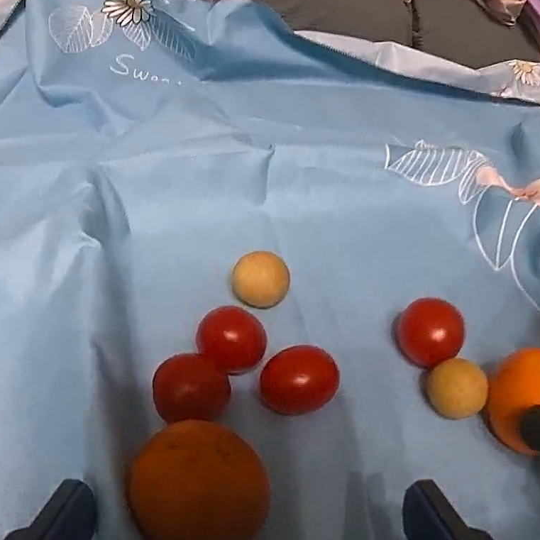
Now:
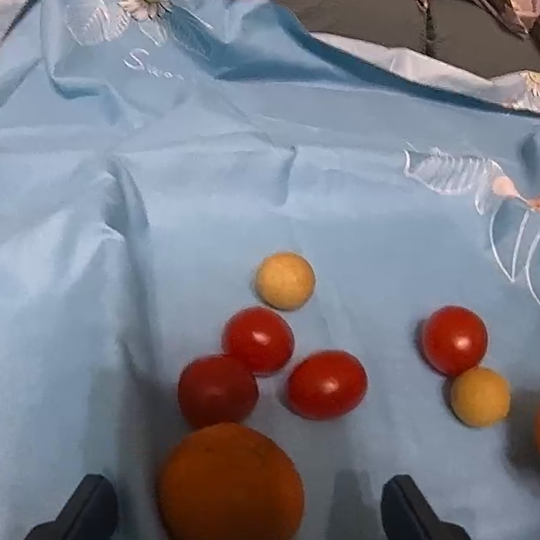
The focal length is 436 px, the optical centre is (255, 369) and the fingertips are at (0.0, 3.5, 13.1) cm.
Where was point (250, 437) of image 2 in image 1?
[214, 433]
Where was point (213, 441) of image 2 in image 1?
[177, 438]
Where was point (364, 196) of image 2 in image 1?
[344, 192]
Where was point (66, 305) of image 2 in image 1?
[49, 311]
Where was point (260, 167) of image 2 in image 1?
[238, 168]
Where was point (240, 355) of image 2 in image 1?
[212, 353]
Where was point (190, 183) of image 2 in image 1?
[170, 187]
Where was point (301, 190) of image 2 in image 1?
[280, 189]
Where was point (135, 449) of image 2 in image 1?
[107, 448]
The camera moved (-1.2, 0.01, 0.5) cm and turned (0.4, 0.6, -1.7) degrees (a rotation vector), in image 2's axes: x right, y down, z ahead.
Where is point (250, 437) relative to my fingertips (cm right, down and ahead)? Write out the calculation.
In image 1: (214, 433)
Lens distortion: small
Without the rotation = (214, 433) rotated by (-0.4, -0.6, 1.7) degrees = (207, 435)
Parallax in x = 207 - 250 = -43 px
Pixels from centre = 207 - 255 = -48 px
Depth = (focal length · move right - pixels from centre · move ahead) / parallax = (436 · (-1.2) - (-48) · 0.5) / (-43) = (-523.2 - (-24)) / (-43) = -499.2 / (-43) = 11.6 cm
Right of the camera = (x - centre x) · depth / focal length = (250 - 255) · 11.6 / 436 = -0.1 cm
Down from the camera = (y - centre y) · depth / focal length = (437 - 369) · 11.6 / 436 = 1.8 cm
Offset = (right, down, depth) - fingertips = (-0.1, 1.8, 11.6) - (0.0, 3.5, 13.1) = (-0.1, -1.7, -1.5) cm
Between the fingers? no
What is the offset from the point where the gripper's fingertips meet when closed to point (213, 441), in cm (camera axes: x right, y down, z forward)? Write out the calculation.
In image 1: (177, 438)
Lens distortion: small
Without the rotation = (177, 438) rotated by (-0.4, -0.6, 1.7) degrees = (170, 439)
Parallax in x = 170 - 213 = -43 px
Pixels from centre = 170 - 255 = -85 px
Depth = (focal length · move right - pixels from centre · move ahead) / parallax = (436 · (-1.2) - (-85) · 0.5) / (-43) = (-523.2 - (-42.5)) / (-43) = -480.7 / (-43) = 11.2 cm
Right of the camera = (x - centre x) · depth / focal length = (213 - 255) · 11.2 / 436 = -1.1 cm
Down from the camera = (y - centre y) · depth / focal length = (441 - 369) · 11.2 / 436 = 1.8 cm
Offset = (right, down, depth) - fingertips = (-1.1, 1.8, 11.2) - (0.0, 3.5, 13.1) = (-1.1, -1.7, -1.9) cm
Between the fingers? no
